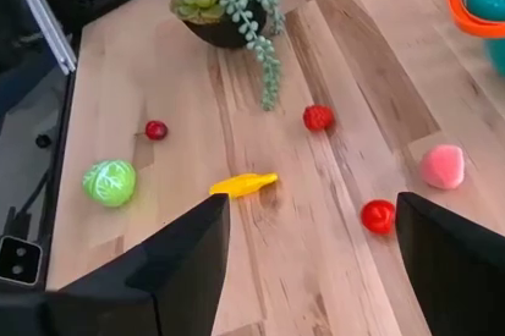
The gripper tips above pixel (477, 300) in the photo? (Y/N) Y.
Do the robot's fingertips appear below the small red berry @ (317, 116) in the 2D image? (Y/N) Y.
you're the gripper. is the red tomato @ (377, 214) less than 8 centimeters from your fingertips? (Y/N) N.
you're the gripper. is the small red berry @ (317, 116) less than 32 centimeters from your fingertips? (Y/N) Y.
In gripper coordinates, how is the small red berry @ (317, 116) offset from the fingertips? Right 2.1 centimeters, down 4.7 centimeters, forward 23.9 centimeters.
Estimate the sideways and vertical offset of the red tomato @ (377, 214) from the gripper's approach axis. Right 5.8 centimeters, down 9.3 centimeters.
